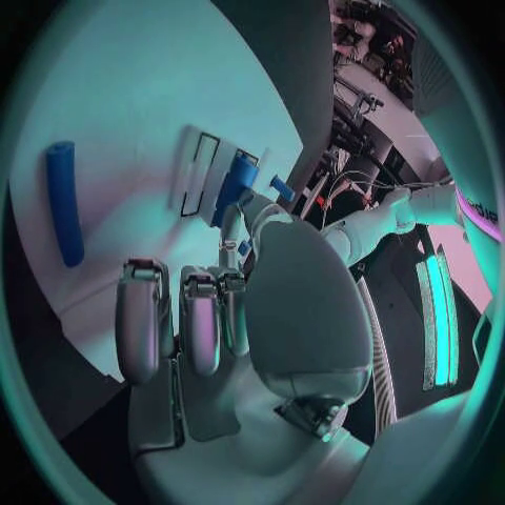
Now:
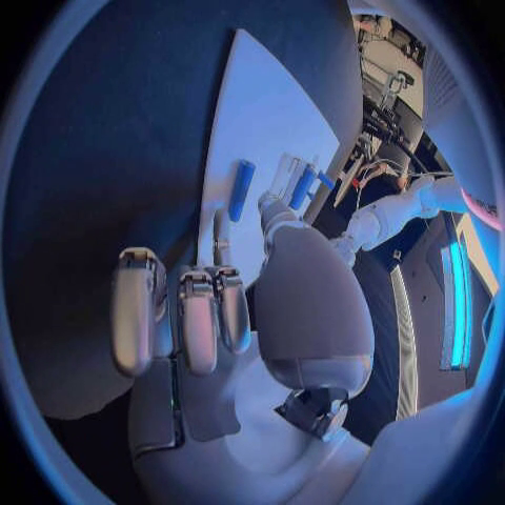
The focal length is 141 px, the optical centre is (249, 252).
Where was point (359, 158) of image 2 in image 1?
[324, 175]
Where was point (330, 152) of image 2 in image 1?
[291, 154]
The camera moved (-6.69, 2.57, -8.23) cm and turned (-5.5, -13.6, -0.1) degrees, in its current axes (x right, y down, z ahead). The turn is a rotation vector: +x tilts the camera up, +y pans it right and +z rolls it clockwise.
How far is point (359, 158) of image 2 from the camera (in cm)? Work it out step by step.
Match in image 1: (324, 175)
Lens distortion: too large to triangulate
Depth ≈ 116.2 cm
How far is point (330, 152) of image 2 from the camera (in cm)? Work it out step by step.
Match in image 1: (291, 154)
Lens distortion: too large to triangulate
Depth ≈ 29.2 cm
